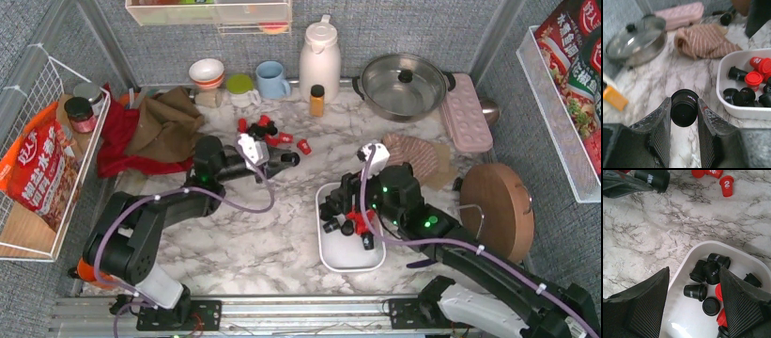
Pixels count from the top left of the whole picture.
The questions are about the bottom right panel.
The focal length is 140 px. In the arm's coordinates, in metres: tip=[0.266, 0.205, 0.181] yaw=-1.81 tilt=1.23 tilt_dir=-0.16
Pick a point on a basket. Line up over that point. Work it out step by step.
Basket: pixel (685, 264)
Going straight down, the gripper lands at: (710, 287)
Offset right in the image ≈ -0.040 m
Offset up in the image ≈ 0.038 m
Image right, in the arm's axes = (cos(yaw), sin(yaw)) = (cos(-1.81), sin(-1.81)) = (-0.237, -0.972)
Image up, in the arm's axes = (-sin(yaw), cos(yaw)) = (0.972, -0.237)
Move = offset right · image right + offset up · image up = -0.040 · (-0.237, -0.972) + 0.038 · (0.972, -0.237) = (0.046, 0.030) m
Goal = tip + move = (0.266, 0.205) + (0.046, 0.030) = (0.312, 0.235) m
Length of the move = √(0.046² + 0.030²) = 0.055 m
Lined up already (within 0.02 m)? 0.055 ≥ 0.02, so no
